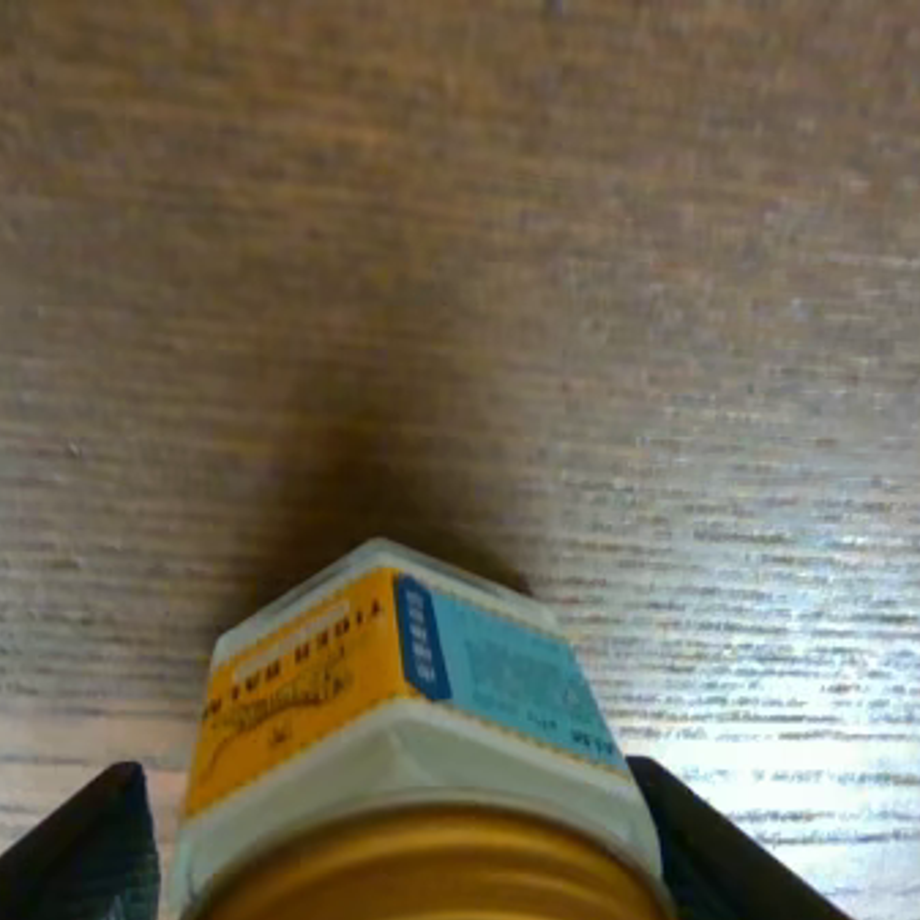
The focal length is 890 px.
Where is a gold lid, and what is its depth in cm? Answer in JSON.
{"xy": [421, 891], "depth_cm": 6.2}
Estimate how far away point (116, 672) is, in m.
0.11
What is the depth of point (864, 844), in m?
0.12
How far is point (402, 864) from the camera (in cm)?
6.3
